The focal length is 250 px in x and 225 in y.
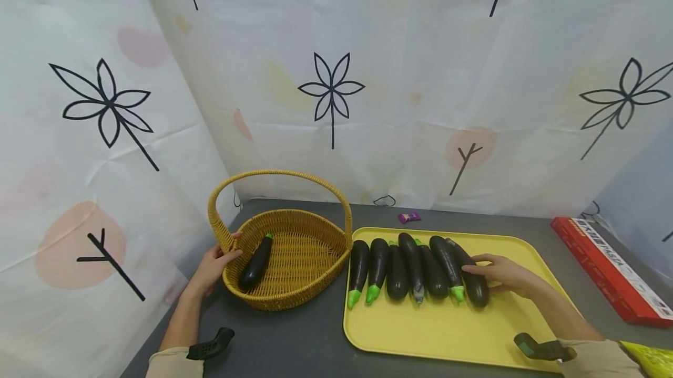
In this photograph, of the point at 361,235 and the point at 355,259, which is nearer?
the point at 355,259

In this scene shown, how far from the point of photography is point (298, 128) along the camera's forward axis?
552 millimetres

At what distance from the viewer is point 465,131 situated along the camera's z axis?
540 millimetres

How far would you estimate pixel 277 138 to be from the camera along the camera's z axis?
0.57m

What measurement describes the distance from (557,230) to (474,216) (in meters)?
0.19

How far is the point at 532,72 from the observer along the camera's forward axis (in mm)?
468

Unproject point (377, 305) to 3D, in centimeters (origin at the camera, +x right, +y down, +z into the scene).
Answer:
(7.6, 25.5, 48.2)

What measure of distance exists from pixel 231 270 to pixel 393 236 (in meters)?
0.37

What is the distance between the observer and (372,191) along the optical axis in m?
0.71

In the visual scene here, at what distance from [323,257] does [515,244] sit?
0.45m

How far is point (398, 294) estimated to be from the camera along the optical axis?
0.48m

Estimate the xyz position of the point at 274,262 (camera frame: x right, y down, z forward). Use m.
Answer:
(-0.146, 0.189, 0.563)

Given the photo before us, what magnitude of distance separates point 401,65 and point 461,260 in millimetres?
467

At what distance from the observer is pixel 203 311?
47.9 centimetres

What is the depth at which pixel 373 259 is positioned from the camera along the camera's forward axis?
0.53 m

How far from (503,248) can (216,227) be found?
0.62 meters

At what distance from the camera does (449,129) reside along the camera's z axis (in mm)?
545

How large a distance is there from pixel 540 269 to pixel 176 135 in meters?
0.84

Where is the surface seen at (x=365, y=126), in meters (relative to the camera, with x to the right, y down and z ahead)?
(0.063, -0.158, 0.562)
